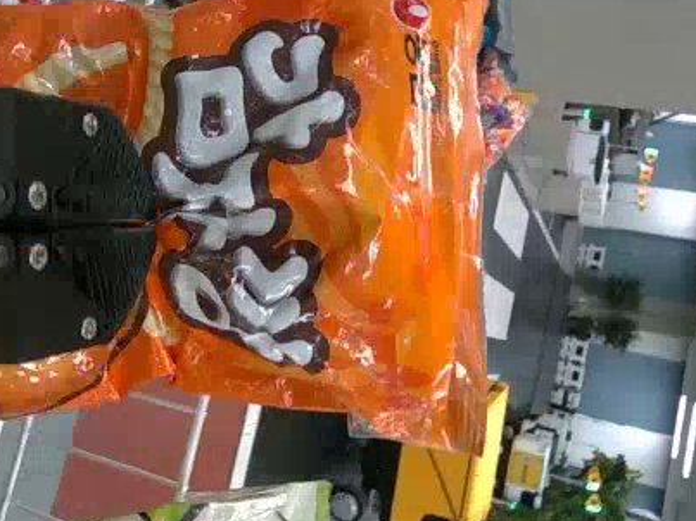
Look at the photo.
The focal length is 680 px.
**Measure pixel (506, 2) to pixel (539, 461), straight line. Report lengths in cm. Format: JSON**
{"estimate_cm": 673.4}

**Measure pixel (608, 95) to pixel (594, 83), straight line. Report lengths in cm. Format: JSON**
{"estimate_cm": 8.2}

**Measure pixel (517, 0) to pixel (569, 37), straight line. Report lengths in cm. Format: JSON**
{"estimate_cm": 19.3}

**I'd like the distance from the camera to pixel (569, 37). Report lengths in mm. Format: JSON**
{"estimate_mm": 1660}

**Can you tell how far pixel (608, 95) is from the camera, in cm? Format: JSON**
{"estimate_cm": 193.2}

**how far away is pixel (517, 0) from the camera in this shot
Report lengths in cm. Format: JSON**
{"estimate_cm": 156.0}

